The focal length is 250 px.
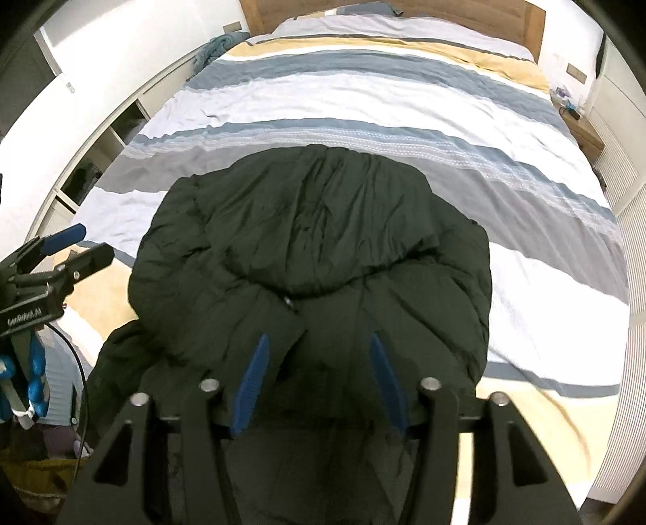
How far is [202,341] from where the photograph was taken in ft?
0.75

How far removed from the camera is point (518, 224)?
31.6 cm

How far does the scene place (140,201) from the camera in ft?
1.63

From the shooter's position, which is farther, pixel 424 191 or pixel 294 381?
pixel 424 191

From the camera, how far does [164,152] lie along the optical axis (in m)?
0.57

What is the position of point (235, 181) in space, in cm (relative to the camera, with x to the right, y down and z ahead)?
(-11.8, -12.9, 31.9)

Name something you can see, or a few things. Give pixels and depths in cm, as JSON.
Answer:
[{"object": "jacket", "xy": [315, 226], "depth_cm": 24.7}]

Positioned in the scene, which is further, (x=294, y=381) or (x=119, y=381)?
(x=119, y=381)

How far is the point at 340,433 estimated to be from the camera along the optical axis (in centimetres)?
21.5

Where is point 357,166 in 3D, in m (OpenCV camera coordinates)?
(0.049, -0.137, 0.296)

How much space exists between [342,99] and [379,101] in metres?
0.10

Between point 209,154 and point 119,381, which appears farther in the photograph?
point 209,154

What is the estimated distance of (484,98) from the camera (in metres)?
0.49

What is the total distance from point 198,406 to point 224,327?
17.8 cm

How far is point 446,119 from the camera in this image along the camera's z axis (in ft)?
1.47

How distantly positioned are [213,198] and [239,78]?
2.645 feet

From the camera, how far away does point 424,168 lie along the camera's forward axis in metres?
0.40

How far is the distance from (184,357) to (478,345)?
1.037 feet
